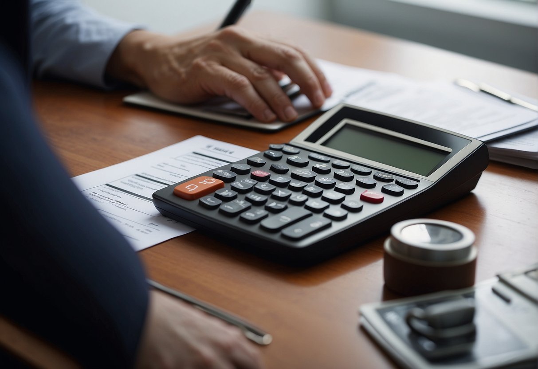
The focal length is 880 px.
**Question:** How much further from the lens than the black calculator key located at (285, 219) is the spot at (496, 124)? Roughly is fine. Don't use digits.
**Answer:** fourteen centimetres

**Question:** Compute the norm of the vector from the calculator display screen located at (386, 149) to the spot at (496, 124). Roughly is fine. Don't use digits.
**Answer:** ten centimetres

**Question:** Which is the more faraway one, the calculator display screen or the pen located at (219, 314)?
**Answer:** the calculator display screen

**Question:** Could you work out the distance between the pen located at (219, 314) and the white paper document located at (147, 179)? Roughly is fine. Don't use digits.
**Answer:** sixteen centimetres

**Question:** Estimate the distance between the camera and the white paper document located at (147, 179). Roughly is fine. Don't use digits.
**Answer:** fifty-eight centimetres

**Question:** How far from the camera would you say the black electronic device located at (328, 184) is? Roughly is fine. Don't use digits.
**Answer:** fifty-two centimetres

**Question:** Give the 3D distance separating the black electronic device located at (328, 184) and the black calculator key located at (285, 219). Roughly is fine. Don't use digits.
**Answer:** five centimetres

